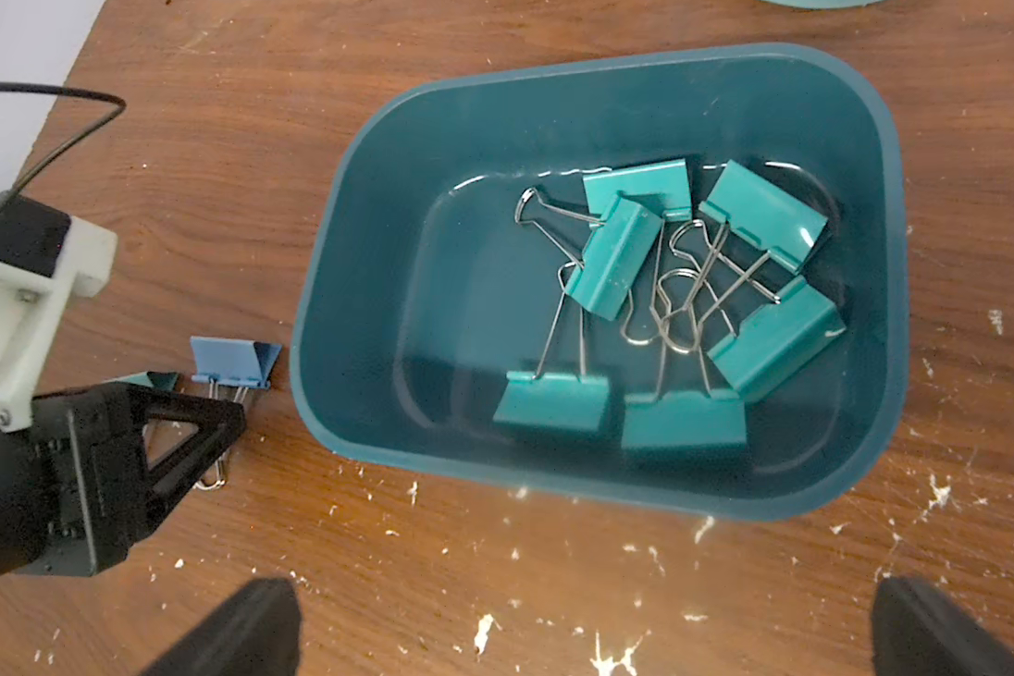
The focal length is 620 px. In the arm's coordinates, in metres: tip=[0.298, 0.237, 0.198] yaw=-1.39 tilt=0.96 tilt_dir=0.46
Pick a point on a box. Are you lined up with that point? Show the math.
Box: at (884, 241)
Where the gripper would land if it went straight down: (718, 593)
Error right in the image ≈ 0.076 m
Error up in the image ≈ 0.103 m
Image right, in the arm's axes = (cos(yaw), sin(yaw)) = (cos(-1.39), sin(-1.39)) = (0.180, -0.984)
Image up, in the arm's axes = (-sin(yaw), cos(yaw)) = (0.984, 0.180)
Move = error right * image right + error up * image up = 0.076 * (0.180, -0.984) + 0.103 * (0.984, 0.180) = (0.115, -0.056) m
Goal = tip + move = (0.298, 0.237) + (0.115, -0.056) = (0.413, 0.181) m
Length of the move = sqrt(0.115^2 + (-0.056)^2) = 0.128 m
Lined up (within 0.02 m)? 0.128 >= 0.02, so no
